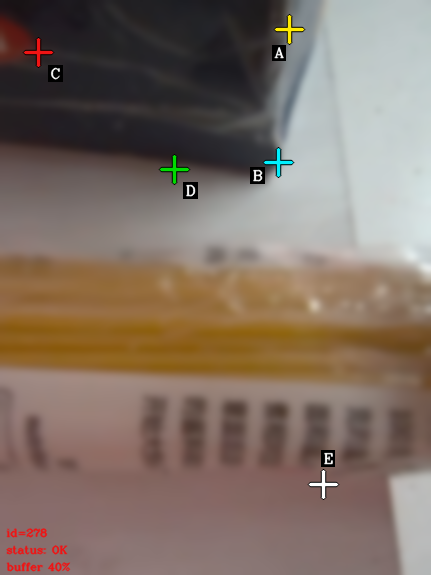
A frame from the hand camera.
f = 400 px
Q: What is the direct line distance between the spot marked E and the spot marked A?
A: 10.6 cm
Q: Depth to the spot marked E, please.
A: 10.5 cm
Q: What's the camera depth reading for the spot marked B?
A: 13.2 cm
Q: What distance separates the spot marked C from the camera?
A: 9.7 cm
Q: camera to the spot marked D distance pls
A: 13.7 cm
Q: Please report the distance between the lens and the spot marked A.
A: 8.6 cm
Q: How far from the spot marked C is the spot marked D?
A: 4.8 cm
